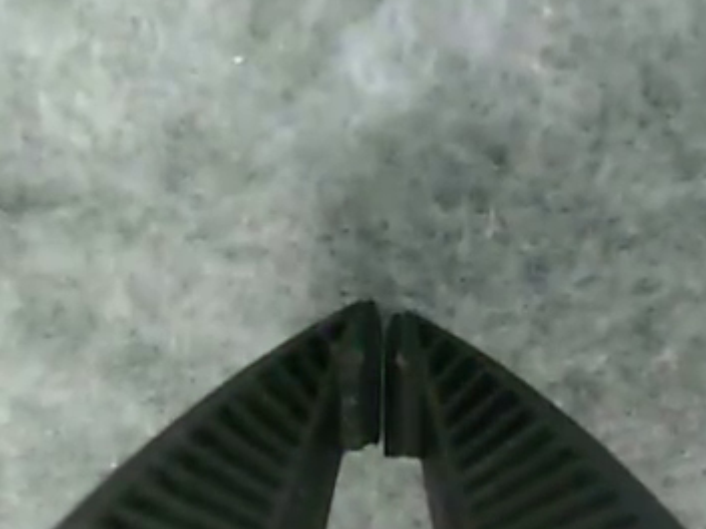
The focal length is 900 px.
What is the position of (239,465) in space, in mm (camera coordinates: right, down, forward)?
(-11, 21, 97)

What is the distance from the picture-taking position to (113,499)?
0.301ft

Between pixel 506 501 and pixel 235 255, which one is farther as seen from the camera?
pixel 235 255

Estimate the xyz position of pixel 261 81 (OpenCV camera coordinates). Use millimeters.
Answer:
(-11, -23, 113)

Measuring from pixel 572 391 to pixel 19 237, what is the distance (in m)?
0.08

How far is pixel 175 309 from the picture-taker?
0.12 meters

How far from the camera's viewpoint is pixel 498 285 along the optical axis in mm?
120

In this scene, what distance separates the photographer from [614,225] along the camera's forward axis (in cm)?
11.7

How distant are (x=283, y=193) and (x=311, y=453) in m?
0.03

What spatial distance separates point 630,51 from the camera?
11.0 centimetres

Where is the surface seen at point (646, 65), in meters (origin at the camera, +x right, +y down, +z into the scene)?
(0.037, -0.025, 0.110)

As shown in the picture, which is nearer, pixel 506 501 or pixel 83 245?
pixel 506 501

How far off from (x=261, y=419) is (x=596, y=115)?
0.182 ft

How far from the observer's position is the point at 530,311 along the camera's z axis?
0.397 feet

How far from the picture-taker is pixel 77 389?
127mm

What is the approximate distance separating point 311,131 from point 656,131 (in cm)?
4.4

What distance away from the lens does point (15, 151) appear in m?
0.12

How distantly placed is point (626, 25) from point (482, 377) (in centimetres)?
4.7

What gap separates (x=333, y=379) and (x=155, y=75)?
0.142ft

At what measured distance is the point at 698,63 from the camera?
0.11 m
